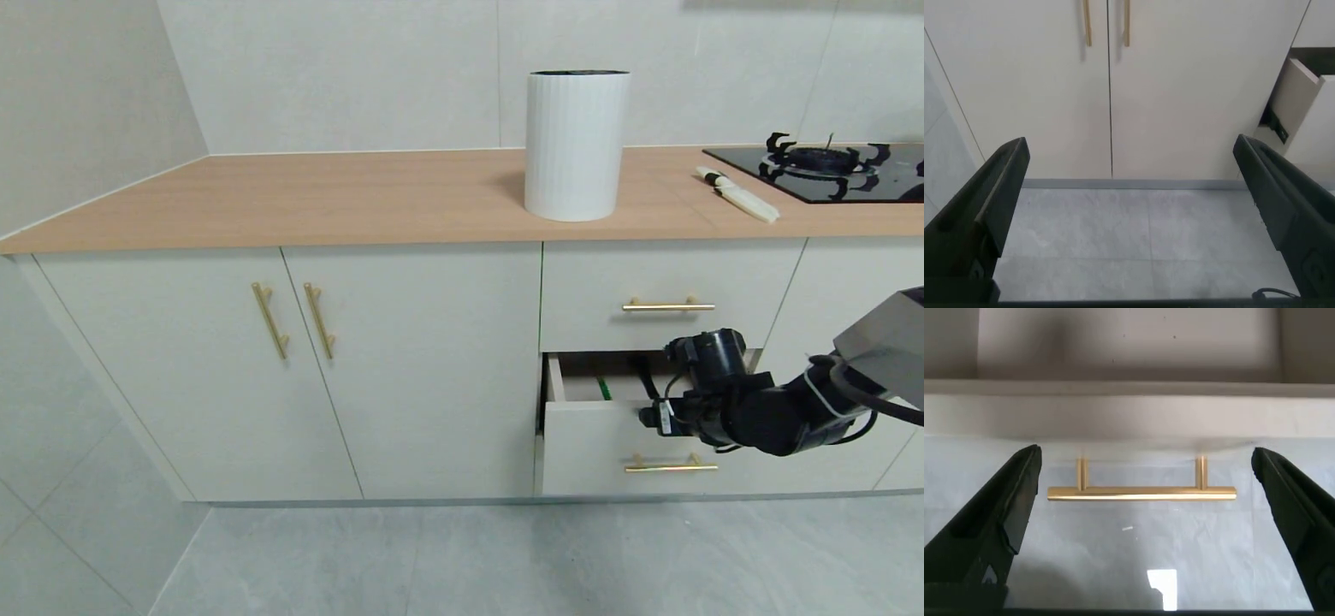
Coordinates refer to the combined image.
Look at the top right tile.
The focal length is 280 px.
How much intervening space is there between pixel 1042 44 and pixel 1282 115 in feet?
2.042

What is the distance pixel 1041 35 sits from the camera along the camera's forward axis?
0.568m

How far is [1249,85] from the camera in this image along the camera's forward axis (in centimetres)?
67.5

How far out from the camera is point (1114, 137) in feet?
2.534

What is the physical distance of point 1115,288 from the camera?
2.405 ft

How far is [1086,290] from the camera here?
72.6cm

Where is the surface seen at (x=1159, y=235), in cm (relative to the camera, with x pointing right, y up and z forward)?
(8.9, -25.6, 86.6)

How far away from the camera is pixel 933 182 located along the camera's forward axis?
2.021 feet

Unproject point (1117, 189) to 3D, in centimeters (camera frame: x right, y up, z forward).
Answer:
(-4.6, -12.9, 100.5)

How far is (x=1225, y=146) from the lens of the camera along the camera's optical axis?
0.812 meters

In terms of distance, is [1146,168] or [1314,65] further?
[1146,168]

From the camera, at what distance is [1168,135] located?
77.3 centimetres

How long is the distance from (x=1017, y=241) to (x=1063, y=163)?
273 millimetres

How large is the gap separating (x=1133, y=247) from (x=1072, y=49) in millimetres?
578

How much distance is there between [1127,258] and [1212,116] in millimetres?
465

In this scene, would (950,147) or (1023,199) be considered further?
(1023,199)
